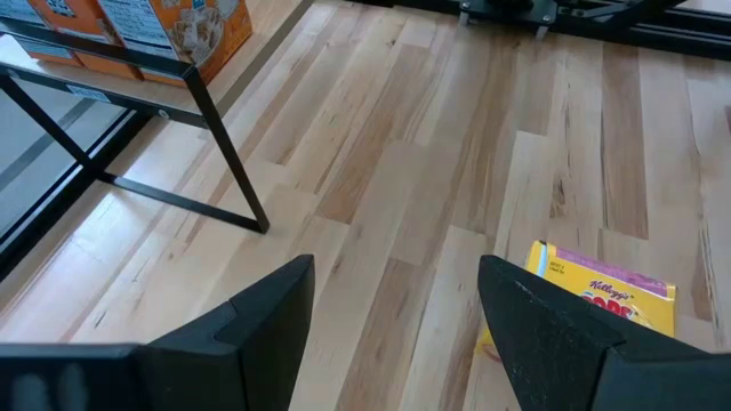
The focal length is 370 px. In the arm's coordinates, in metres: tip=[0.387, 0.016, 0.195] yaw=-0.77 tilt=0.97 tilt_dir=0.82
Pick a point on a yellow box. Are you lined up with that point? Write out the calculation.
Yellow box: at (637, 297)
Going straight down, the gripper lands at: (390, 393)
Offset right in the picture ≈ 0.122 m
Offset up in the picture ≈ 0.022 m
Picture right, in the arm's axes = (cos(yaw), sin(yaw)) = (cos(-0.77), sin(-0.77)) = (0.718, -0.696)
Picture up, in the arm's axes = (-sin(yaw), cos(yaw)) = (0.696, 0.718)
Move = offset right * picture right + offset up * picture up = 0.122 * (0.718, -0.696) + 0.022 * (0.696, 0.718) = (0.103, -0.069) m
Goal = tip + move = (0.387, 0.016) + (0.103, -0.069) = (0.490, -0.053) m
Length of the move = sqrt(0.103^2 + (-0.069)^2) = 0.124 m
Lined up (within 0.02 m)? 0.124 >= 0.02, so no
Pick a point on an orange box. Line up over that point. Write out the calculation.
Orange box: at (74, 16)
Going straight down, the gripper lands at: (390, 393)
Offset right in the picture ≈ -0.177 m
Offset up in the picture ≈ 0.164 m
Picture right, in the arm's axes = (cos(yaw), sin(yaw)) = (cos(-0.77), sin(-0.77)) = (0.718, -0.696)
Picture up, in the arm's axes = (-sin(yaw), cos(yaw)) = (0.696, 0.718)
Move = offset right * picture right + offset up * picture up = -0.177 * (0.718, -0.696) + 0.164 * (0.696, 0.718) = (-0.013, 0.241) m
Goal = tip + move = (0.387, 0.016) + (-0.013, 0.241) = (0.374, 0.257) m
Length of the move = sqrt((-0.013)^2 + 0.241^2) = 0.241 m
Lined up before moving (within 0.02 m)? 0.241 >= 0.02, so no
